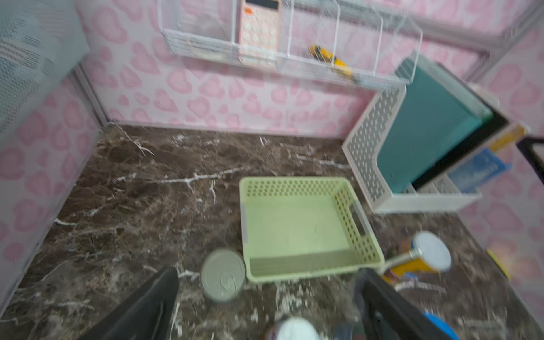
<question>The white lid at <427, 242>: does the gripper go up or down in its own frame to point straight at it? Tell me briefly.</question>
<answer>You'd move down.</answer>
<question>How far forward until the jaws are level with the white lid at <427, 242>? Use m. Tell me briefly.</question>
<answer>Close to 0.196 m.</answer>
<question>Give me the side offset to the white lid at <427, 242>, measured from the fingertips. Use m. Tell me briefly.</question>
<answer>Roughly 0.303 m right.</answer>
